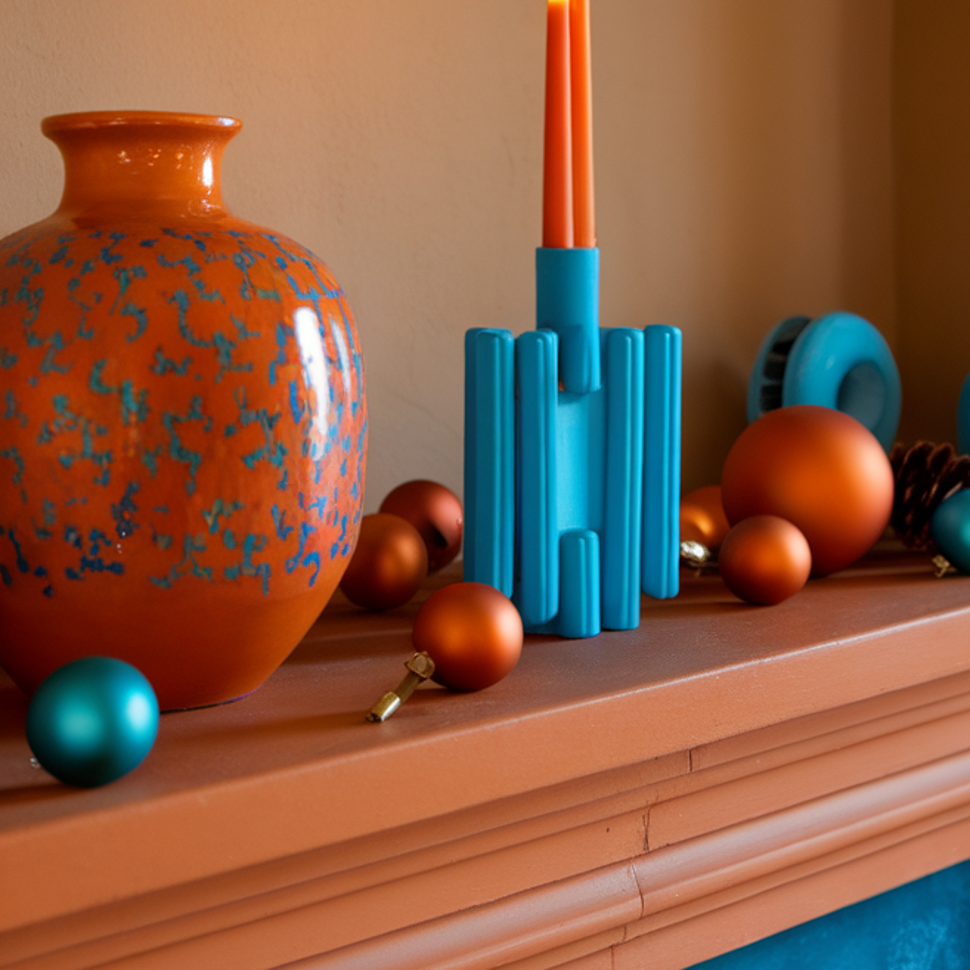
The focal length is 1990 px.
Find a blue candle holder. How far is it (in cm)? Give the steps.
Location: (573, 458)
Opposite edges: (566, 250), (578, 634)
Apparent size = √((578 − 566)² + (634 − 250)²) = 384 px
Actual size ≈ 19.0 cm
Distance from the camera = focal length × actual size / apparent size = 1990 × 19.0 / 384 = 98.5 cm
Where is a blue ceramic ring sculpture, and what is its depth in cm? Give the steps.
Location: (830, 371)
Opposite edges: (758, 355), (901, 389)
Apparent size = √((901 − 758)² + (389 − 355)²) = 147 px
Actual size ≈ 9.3 cm
Distance from the camera = focal length × actual size / apparent size = 1990 × 9.3 / 147 = 125.9 cm
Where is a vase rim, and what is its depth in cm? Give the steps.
Location: (140, 121)
Opposite edges: (42, 121), (241, 121)
Apparent size = 241 − 42 = 199 px
Actual size ≈ 8.6 cm
Distance from the camera = focal length × actual size / apparent size = 1990 × 8.6 / 199 = 86.0 cm
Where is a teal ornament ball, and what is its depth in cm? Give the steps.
Location: (92, 721)
Opposite edges: (42, 765), (143, 675)
Apparent size = √((143 − 42)² + (765 − 675)²) = 135 px
Actual size ≈ 5.2 cm
Distance from the camera = focal length × actual size / apparent size = 1990 × 5.2 / 135 = 76.7 cm
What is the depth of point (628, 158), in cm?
130.4
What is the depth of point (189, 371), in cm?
81.6
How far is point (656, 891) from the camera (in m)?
0.95
